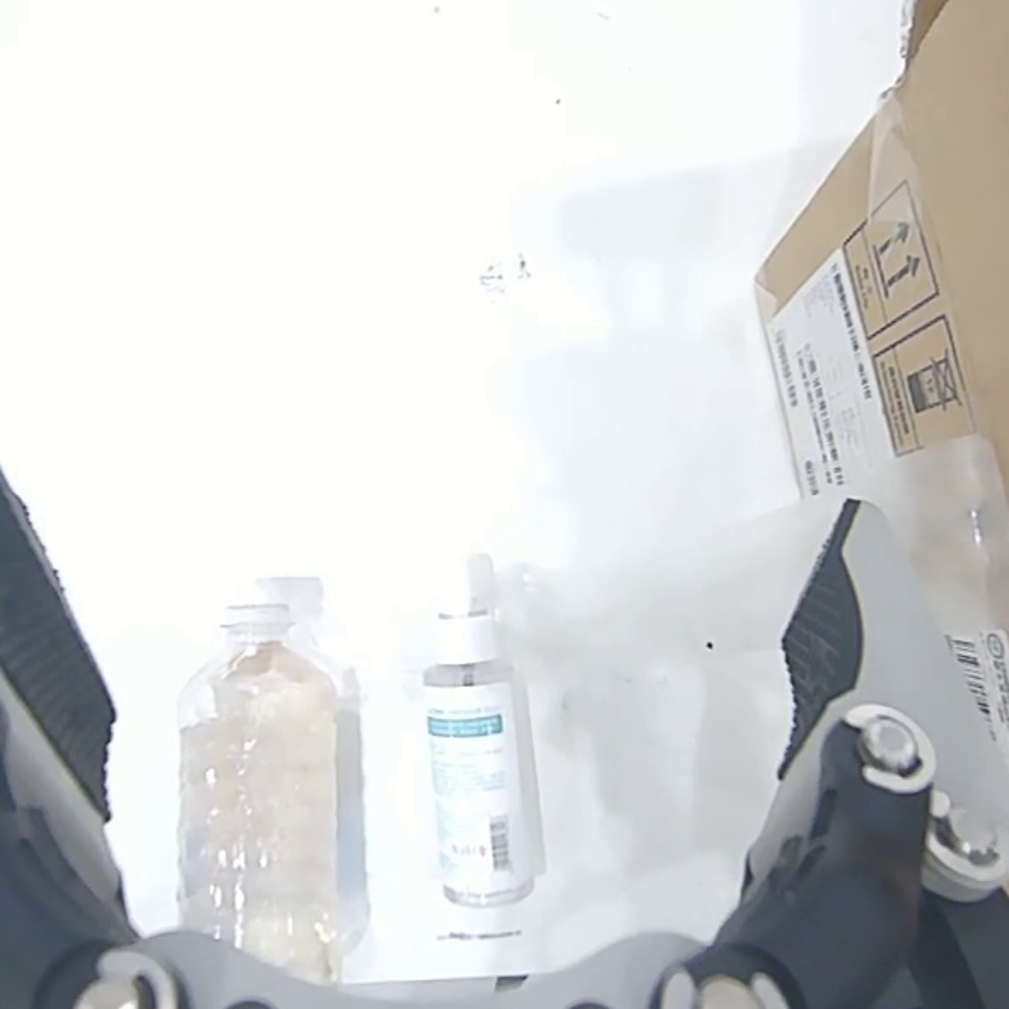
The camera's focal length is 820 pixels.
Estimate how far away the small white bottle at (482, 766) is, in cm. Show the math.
True size ≈ 13.4 cm
Endpoints: (467, 570), (493, 905)
Size in pixels = √((493 − 467)² + (905 − 570)²) = 336 px
Depth = focal length × true size ÷ size in pixels = 820 × 13.4 ÷ 336 = 32.7 cm
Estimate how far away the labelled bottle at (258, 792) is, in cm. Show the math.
True size ≈ 6.9 cm
Endpoints: (181, 792), (335, 792)
Size in pixels = 335 − 181 = 154 px
Depth = focal length × true size ÷ size in pixels = 820 × 6.9 ÷ 154 = 36.7 cm
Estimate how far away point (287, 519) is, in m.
0.39
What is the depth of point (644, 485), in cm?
36.6
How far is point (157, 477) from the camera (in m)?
0.40
